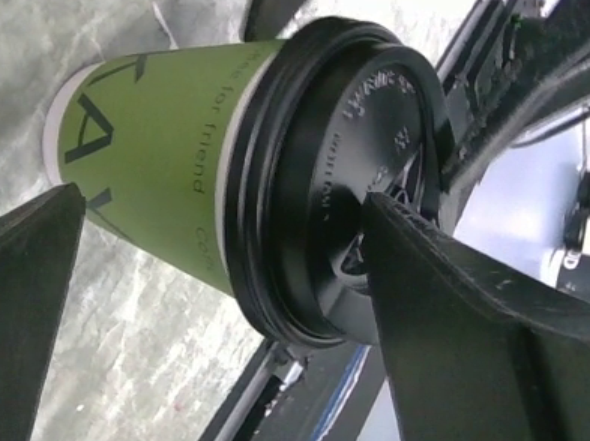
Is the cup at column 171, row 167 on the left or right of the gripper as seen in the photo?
left
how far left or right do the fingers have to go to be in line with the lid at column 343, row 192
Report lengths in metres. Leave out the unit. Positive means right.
0.029
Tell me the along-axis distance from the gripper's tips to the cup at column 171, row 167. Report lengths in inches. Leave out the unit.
0.4
